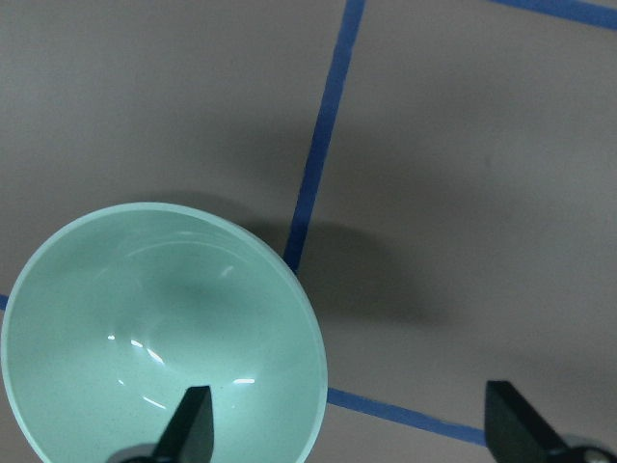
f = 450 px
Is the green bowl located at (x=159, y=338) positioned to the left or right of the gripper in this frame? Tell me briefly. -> Going by the photo, left.
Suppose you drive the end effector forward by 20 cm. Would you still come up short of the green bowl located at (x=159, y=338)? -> No
